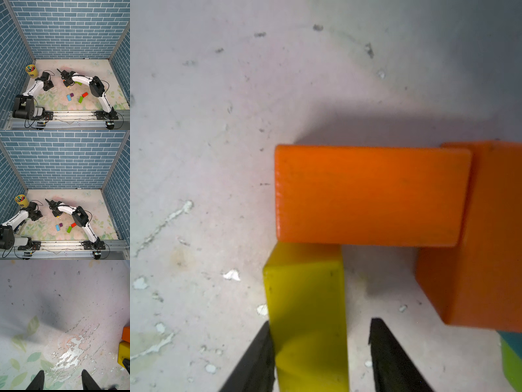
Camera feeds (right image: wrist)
To have my jaws aim straight at the orange brick at x=369, y=197, which way in my camera view: up or down? I'd say up.
To have my jaws aim straight at the yellow brick at x=308, y=306, which way in my camera view: up or down? I'd say up.
The orange brick at x=369, y=197, relative to the gripper: left side or right side? Easy: right.
